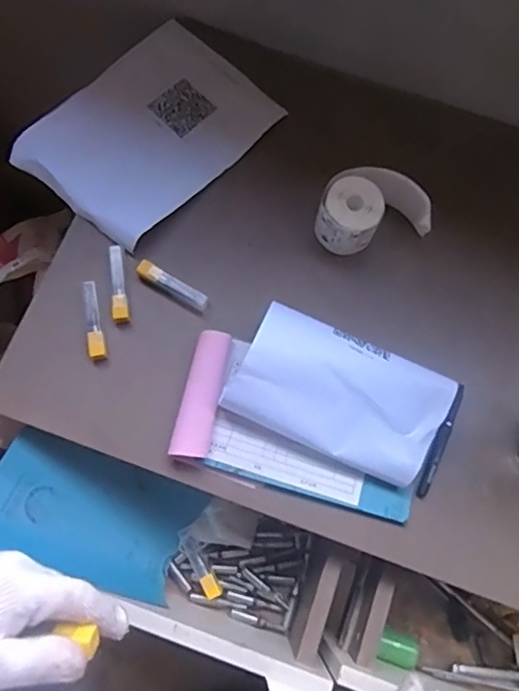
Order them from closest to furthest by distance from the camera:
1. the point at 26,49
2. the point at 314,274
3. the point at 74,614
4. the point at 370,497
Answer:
1. the point at 74,614
2. the point at 370,497
3. the point at 314,274
4. the point at 26,49

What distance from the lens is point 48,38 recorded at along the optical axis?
1.392 m

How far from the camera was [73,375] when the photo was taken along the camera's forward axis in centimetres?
60.0

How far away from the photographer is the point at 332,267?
0.656 m

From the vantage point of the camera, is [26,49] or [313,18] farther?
[26,49]

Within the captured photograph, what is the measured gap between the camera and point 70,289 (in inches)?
23.90

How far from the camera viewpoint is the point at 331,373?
21.58 inches

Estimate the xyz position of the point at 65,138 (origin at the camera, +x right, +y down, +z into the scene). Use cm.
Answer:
(-23.1, -24.6, 66.0)

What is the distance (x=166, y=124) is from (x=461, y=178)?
372 millimetres

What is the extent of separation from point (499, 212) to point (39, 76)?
1.315 m

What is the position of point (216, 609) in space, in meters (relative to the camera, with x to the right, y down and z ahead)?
(-0.051, 0.317, 0.664)

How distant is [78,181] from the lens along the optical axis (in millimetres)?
641

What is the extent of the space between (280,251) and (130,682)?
3.136 feet

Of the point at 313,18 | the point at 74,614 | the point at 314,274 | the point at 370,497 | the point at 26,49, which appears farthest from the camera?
the point at 26,49

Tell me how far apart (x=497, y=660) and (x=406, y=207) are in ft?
1.806

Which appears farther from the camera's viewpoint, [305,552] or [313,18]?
[313,18]

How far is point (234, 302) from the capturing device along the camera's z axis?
0.640 metres

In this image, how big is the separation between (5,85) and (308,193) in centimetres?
114.8

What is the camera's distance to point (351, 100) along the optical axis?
68.0 cm

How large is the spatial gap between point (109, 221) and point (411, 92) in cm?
40.2

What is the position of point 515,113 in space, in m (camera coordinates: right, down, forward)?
(0.331, -0.300, 0.717)

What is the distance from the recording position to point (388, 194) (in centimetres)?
62.0

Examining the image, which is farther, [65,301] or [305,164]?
[305,164]
